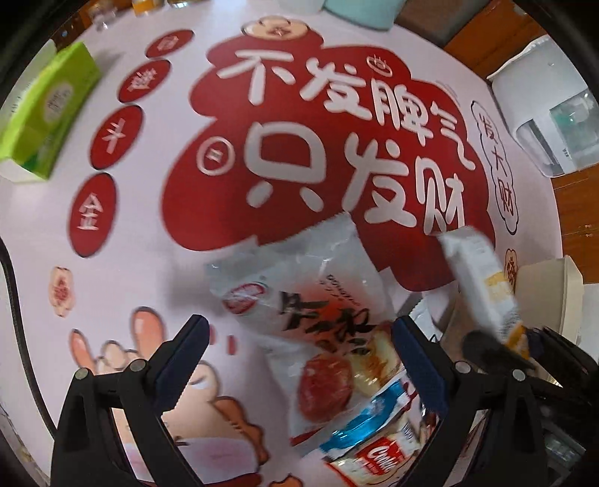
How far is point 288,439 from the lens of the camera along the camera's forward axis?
13.0cm

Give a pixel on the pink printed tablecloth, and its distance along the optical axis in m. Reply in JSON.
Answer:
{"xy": [149, 232], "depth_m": 0.127}

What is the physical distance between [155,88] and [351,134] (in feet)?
0.58

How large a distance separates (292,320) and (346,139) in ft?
0.45

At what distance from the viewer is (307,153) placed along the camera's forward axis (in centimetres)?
15.3

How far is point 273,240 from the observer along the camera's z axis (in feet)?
0.47

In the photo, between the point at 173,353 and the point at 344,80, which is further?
the point at 344,80

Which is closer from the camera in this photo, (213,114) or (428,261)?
(213,114)

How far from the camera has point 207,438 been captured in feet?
0.39

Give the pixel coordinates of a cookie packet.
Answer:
(378, 453)

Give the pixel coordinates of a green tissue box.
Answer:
(45, 116)

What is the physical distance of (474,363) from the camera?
0.295ft

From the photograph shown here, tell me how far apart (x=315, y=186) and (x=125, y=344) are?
0.565 ft

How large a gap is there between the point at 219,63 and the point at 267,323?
21.9cm

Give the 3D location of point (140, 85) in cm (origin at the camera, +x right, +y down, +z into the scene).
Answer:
(-14.5, -15.5, 13.0)

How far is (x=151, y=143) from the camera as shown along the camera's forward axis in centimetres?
13.0

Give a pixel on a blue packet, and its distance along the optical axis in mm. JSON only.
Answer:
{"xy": [367, 419], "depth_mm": 122}

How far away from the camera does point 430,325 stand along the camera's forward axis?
143 mm

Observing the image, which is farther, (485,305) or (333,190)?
(333,190)

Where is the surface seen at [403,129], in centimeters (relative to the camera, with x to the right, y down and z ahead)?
(9.8, -11.6, 17.6)

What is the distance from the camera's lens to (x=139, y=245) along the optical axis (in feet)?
0.41

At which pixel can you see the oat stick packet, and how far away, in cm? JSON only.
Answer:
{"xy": [479, 277], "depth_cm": 10.0}

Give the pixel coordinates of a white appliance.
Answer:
[542, 112]
